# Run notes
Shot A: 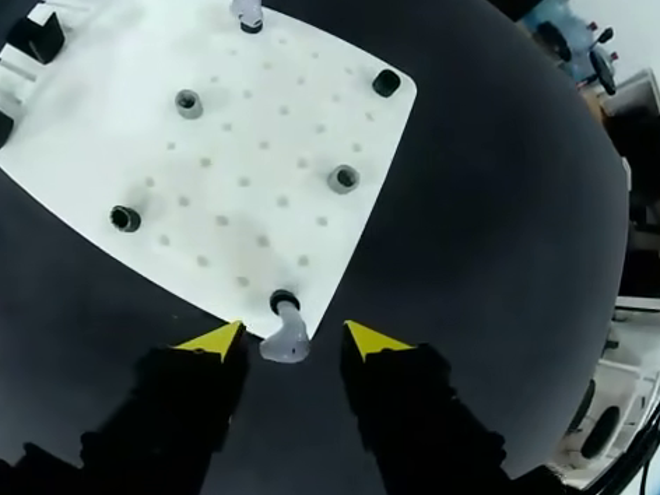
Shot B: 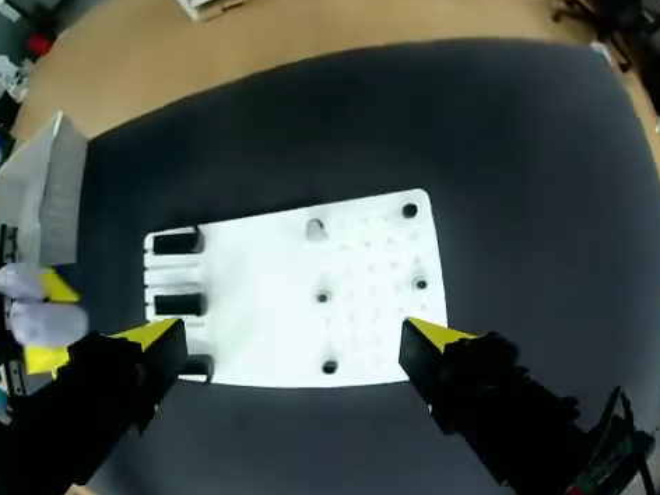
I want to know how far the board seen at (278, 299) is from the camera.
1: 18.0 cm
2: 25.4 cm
2
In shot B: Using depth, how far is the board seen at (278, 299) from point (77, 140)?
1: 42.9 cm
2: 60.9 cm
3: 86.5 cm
1
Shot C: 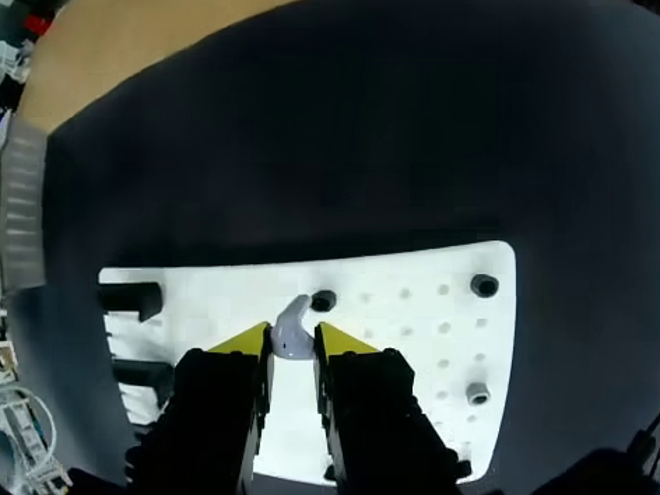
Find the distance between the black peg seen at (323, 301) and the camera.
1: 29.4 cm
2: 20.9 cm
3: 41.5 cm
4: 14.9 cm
4
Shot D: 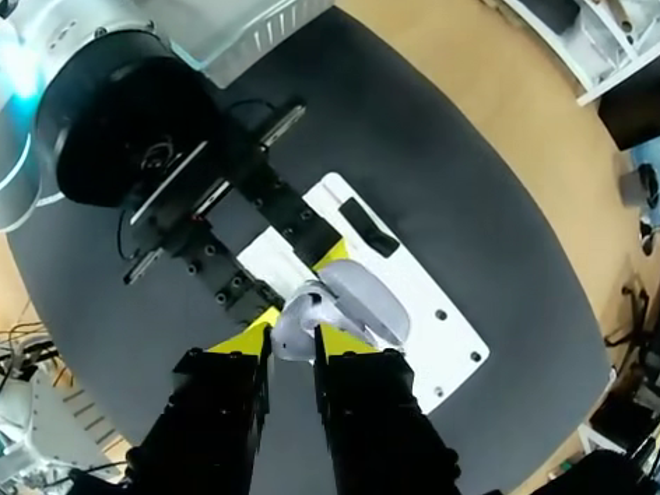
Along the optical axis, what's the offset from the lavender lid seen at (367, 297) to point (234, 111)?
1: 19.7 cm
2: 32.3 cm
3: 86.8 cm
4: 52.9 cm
1
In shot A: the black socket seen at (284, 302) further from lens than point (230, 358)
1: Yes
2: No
1
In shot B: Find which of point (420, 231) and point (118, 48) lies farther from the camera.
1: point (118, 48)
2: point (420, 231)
1
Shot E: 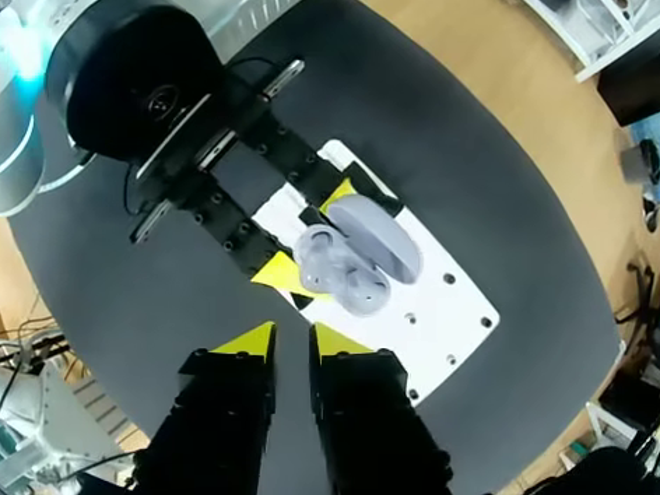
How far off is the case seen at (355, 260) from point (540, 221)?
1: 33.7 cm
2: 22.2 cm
1
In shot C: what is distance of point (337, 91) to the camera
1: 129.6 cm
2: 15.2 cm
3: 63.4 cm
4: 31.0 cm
2
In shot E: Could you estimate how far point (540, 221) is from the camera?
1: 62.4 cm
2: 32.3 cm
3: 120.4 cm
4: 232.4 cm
2
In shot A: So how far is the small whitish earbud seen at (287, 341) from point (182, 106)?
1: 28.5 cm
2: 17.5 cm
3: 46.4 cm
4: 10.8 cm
4
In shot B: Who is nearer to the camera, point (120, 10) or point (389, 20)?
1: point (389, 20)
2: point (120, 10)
1
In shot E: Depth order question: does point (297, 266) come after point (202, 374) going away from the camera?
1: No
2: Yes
2
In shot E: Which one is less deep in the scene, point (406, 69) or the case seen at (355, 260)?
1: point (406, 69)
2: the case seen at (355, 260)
2
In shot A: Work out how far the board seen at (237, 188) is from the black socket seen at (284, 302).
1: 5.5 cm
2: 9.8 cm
1
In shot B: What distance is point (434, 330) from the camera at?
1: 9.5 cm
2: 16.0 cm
1
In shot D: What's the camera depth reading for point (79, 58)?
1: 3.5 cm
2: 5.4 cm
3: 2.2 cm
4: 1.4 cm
2
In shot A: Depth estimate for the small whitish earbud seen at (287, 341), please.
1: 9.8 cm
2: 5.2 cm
1
